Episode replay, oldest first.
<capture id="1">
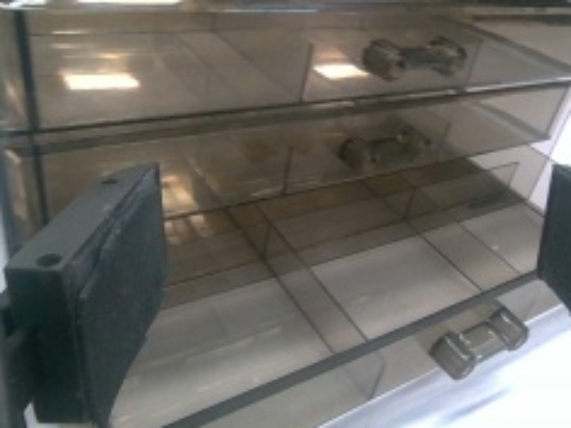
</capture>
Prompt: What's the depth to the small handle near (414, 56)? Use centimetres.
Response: 16.0

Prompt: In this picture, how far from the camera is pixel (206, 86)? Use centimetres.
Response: 13.6

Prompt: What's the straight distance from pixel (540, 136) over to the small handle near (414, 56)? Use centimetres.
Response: 11.0

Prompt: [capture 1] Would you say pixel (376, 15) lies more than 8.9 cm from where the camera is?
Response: Yes.

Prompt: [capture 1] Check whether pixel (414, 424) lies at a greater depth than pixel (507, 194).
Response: No.

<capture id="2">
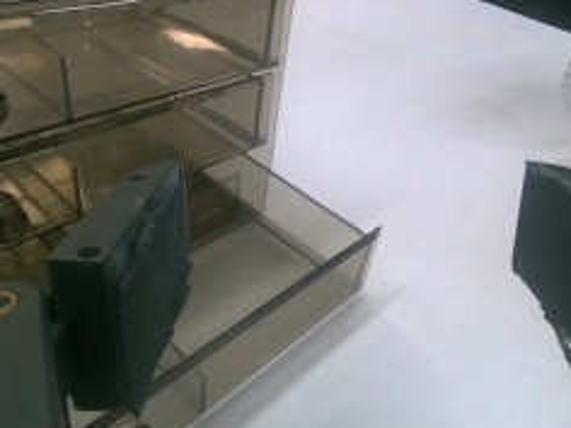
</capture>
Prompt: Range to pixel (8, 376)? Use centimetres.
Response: 5.3

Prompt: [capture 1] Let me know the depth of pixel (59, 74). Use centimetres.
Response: 11.6

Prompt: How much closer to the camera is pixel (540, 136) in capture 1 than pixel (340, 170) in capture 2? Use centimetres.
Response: 3.6

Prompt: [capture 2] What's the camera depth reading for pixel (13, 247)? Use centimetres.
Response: 14.7

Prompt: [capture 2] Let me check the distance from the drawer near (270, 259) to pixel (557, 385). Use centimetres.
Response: 11.3

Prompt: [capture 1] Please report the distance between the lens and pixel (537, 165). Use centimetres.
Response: 25.2

